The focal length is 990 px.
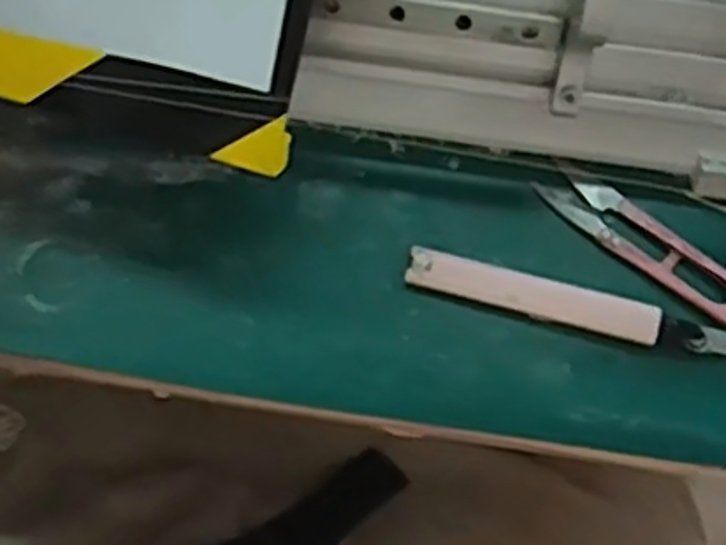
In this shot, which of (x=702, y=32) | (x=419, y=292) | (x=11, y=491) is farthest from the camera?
(x=11, y=491)

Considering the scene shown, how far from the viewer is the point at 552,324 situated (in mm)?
407

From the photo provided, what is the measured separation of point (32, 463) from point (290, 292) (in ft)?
0.700

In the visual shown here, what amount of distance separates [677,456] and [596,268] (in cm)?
8.3

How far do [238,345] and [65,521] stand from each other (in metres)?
0.180

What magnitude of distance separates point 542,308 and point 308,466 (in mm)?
229

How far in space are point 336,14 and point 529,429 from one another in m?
0.183

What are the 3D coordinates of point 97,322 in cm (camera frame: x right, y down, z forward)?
(-10.9, 2.1, 40.9)

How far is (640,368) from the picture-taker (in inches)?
15.81

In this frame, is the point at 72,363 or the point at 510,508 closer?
the point at 72,363

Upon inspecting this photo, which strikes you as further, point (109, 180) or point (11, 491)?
point (11, 491)

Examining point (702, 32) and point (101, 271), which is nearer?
point (702, 32)

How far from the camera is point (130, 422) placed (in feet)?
1.794

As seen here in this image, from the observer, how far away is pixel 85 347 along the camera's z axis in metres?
0.408

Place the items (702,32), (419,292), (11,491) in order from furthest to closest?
1. (11,491)
2. (419,292)
3. (702,32)

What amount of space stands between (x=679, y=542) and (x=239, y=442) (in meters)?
0.251

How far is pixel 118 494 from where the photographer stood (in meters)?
0.533

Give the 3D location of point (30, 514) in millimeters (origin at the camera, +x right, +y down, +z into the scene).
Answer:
(-175, 127, 522)

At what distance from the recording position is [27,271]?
411 millimetres

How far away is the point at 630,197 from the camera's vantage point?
1.385 feet

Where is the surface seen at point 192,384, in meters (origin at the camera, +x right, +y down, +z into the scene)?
(-0.071, 0.046, 0.412)

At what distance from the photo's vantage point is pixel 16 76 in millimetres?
356

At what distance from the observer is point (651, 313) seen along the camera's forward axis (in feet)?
1.308
